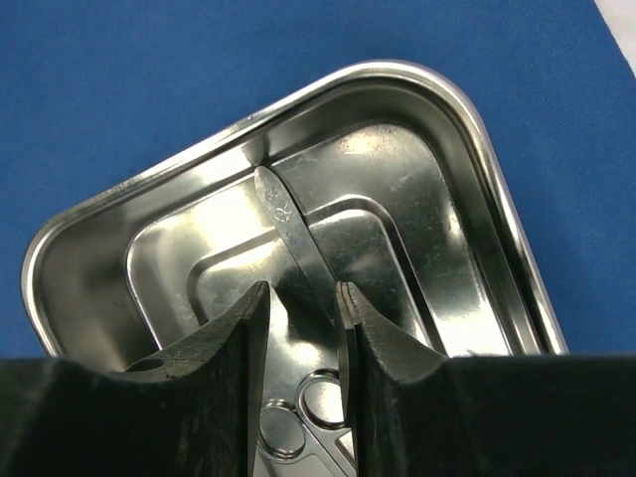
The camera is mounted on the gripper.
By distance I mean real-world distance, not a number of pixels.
| straight-line distance pixel (x=253, y=352) to pixel (x=224, y=90) | 10.5 cm. |
| camera depth of pixel (x=299, y=131) | 13.4 cm. |
| camera proximity pixel (x=255, y=134) vs pixel (x=575, y=335) | Pixel (x=255, y=134). |
